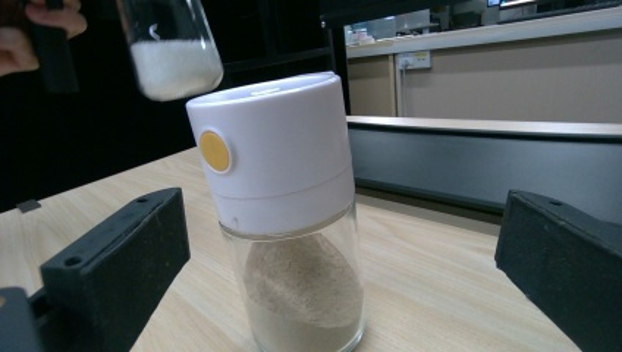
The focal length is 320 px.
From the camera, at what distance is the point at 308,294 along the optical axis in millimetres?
128

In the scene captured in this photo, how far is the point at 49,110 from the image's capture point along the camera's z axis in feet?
3.421

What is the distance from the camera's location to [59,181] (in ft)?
3.585

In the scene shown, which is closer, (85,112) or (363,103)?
(85,112)

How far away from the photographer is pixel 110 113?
46.62 inches

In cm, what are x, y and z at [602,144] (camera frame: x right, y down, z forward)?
(31.3, -3.4, 34.0)

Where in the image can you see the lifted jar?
[172,50]

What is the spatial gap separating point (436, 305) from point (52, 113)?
4.283 feet

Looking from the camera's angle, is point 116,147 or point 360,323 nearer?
point 360,323

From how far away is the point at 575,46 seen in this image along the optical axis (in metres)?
1.207

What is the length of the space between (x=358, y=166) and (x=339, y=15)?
223 millimetres

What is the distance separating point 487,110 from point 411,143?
121.5 cm

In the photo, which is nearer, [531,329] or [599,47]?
[531,329]

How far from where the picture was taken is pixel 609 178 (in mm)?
270

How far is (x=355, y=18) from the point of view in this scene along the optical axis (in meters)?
0.433

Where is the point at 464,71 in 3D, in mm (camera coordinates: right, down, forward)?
(678, -461, 1398)

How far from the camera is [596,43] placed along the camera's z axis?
1179 millimetres

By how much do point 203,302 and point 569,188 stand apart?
0.986 feet
